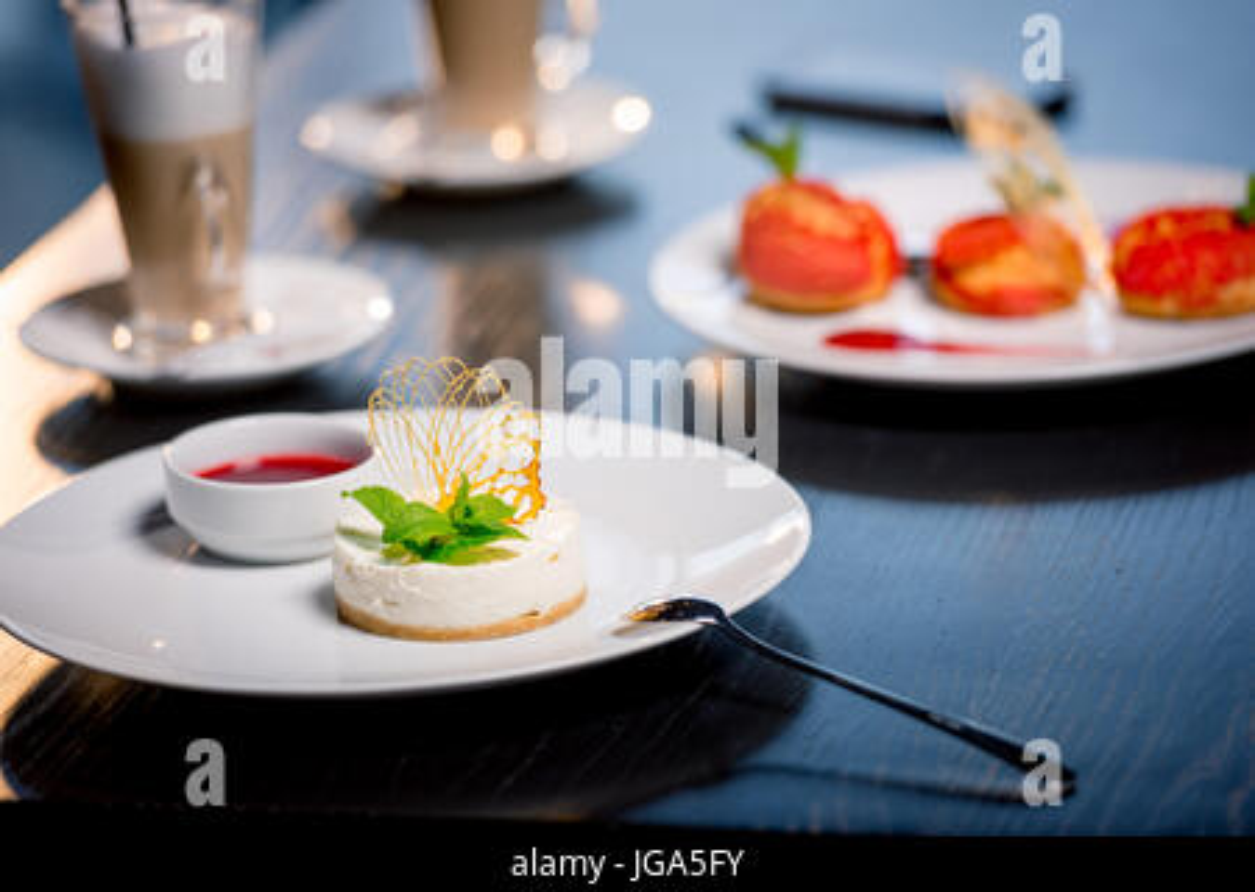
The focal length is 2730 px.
The camera is separated from the cheesecake dessert at <455, 517> by 82.5 centimetres.
The direct distance between the white plate at <244, 360> and the small tart at <461, 586> works out to 26.5 centimetres.
In this image, the depth of the red glazed pastry at <812, 243> is roughly 108.2 centimetres.
The depth of the white plate at <244, 360> exceeds that of the small tart at <461, 586> by 23.5 centimetres.
In this image, the depth of the small white ramekin is roughly 86.1 centimetres.
Out of point <481, 500> and point <971, 246>, closest to the camera is point <481, 500>.
In this image, the depth of the metal spoon is roughly 78.5 centimetres.
The camera sees point <857, 617> at a depth of 86.0 centimetres.
